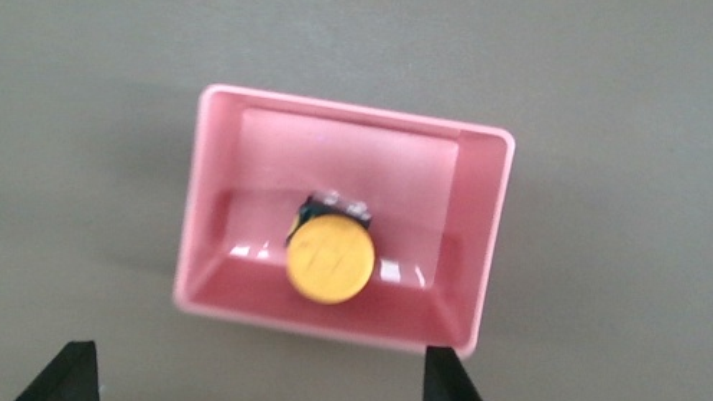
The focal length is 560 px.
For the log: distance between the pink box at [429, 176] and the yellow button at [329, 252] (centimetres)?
Straight line: 10.4 cm.
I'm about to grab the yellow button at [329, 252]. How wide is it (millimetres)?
Around 37 mm across.
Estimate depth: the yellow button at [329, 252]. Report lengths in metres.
That's 0.240 m.
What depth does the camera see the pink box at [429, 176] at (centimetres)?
31.9 cm, roughly.
